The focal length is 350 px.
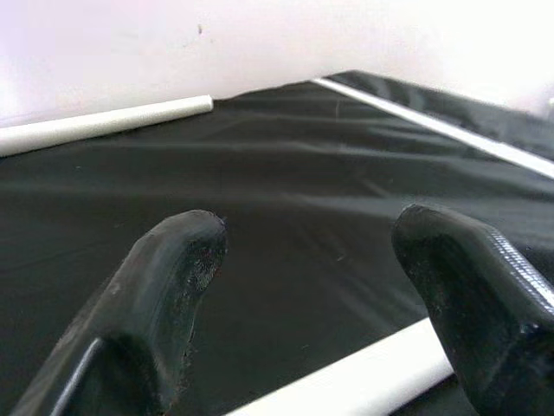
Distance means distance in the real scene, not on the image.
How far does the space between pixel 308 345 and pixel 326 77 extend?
2.270 ft

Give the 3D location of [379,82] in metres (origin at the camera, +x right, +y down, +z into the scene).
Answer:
(0.225, -0.283, 0.787)

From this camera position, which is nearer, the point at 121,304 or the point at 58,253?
the point at 121,304

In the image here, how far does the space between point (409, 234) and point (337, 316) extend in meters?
0.196

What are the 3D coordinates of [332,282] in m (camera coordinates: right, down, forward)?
(0.044, 0.063, 0.295)

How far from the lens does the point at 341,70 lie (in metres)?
0.814

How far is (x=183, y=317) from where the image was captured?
71 millimetres

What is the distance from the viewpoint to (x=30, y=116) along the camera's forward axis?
1.744ft

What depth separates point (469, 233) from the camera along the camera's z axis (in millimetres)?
70

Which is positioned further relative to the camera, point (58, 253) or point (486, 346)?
point (58, 253)

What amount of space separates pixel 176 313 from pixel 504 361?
0.197 ft

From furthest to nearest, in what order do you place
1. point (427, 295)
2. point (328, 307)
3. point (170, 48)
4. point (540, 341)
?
point (170, 48) → point (328, 307) → point (427, 295) → point (540, 341)

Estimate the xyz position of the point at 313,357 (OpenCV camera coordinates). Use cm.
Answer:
(2.2, 10.0, 23.3)

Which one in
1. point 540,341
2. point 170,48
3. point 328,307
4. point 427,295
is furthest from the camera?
point 170,48

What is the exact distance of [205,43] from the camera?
624 mm

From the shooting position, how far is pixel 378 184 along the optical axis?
0.439m

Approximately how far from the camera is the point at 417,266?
0.284 ft

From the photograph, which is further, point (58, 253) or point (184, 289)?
point (58, 253)

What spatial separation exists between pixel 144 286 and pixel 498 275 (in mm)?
64

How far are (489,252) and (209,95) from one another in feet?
2.059

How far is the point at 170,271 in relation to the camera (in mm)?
67

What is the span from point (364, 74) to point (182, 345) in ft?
2.772

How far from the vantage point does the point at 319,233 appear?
34.8cm
